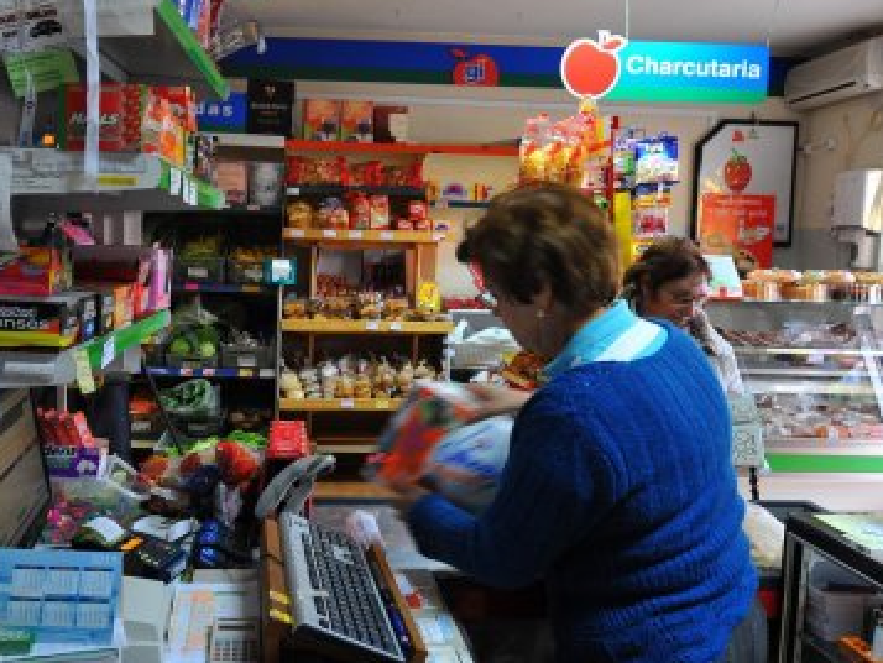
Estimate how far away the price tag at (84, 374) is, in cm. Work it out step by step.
Edge pixels: (76, 347), (89, 394)
True span: about 9.0 cm
Span in the image = sqrt((89 - 76)^2 + (394 - 347)^2) = 49 px
Focal length: about 850 px
Depth = focal length * true span / span in the image = 850 * 9.0 / 49 = 156.1 cm
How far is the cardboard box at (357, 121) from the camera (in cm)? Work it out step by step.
Edge pixels: (357, 100), (357, 141)
True span: about 31.7 cm
Span in the image = 141 - 100 = 41 px
Depth = focal length * true span / span in the image = 850 * 31.7 / 41 = 657.2 cm
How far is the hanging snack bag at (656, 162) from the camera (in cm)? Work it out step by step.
Edge pixels: (656, 135), (656, 182)
True span: about 19.0 cm
Span in the image = 182 - 135 = 47 px
Depth = focal length * true span / span in the image = 850 * 19.0 / 47 = 343.6 cm
